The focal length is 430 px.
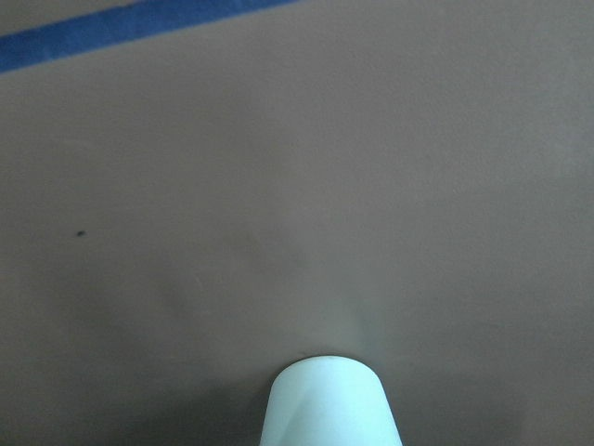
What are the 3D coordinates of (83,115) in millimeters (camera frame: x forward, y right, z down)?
(142, -71, -36)

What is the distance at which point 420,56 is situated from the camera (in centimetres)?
13.3

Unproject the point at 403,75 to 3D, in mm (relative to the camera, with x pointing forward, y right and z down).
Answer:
(136, 33, -47)

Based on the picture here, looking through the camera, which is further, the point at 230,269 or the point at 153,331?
the point at 153,331

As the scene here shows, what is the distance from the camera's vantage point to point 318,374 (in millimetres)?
200

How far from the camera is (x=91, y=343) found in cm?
20.8

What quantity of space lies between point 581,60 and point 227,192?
124 millimetres

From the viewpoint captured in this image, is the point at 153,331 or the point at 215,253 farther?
the point at 153,331

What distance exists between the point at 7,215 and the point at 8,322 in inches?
2.51

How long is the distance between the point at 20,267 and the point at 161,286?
0.058m

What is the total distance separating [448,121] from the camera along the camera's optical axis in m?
0.145

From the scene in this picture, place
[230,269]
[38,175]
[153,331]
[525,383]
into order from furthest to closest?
[525,383] > [153,331] > [230,269] > [38,175]

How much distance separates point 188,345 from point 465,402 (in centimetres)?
15.5

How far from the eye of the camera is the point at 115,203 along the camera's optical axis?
0.532 ft

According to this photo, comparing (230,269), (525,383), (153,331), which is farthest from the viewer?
(525,383)

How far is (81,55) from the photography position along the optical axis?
0.131 m

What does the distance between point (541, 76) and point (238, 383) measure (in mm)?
193

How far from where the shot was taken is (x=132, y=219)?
16.6 cm

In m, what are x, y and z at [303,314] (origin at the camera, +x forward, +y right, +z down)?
(0.198, 0.003, 0.041)

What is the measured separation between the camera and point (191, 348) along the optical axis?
21.1cm

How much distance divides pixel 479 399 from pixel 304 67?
204 millimetres

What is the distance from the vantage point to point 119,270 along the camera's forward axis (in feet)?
0.595

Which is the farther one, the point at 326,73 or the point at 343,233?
the point at 343,233
